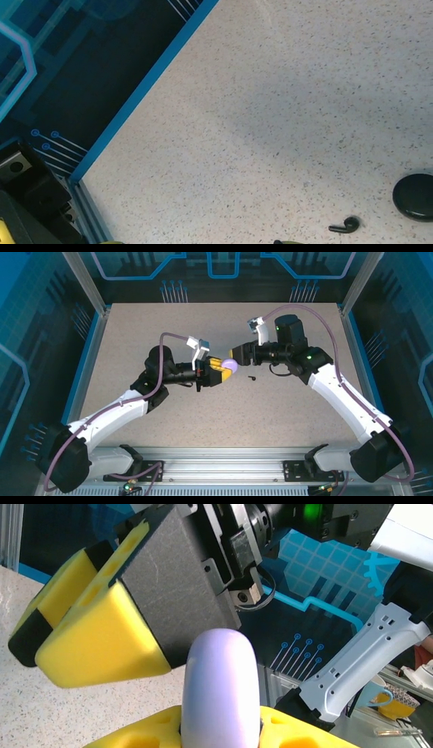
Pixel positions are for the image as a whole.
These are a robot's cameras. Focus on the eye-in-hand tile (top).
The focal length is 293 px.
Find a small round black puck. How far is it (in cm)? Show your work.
Pixel: (414, 196)
Edges: (412, 175), (412, 219)
Size in the image = 219 - 175 = 44 px
Real size: about 4.5 cm
Distance from the camera = focal length * real size / size in the image = 293 * 4.5 / 44 = 30.0 cm
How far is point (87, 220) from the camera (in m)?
0.618
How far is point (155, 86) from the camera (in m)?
0.702
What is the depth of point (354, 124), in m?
0.377
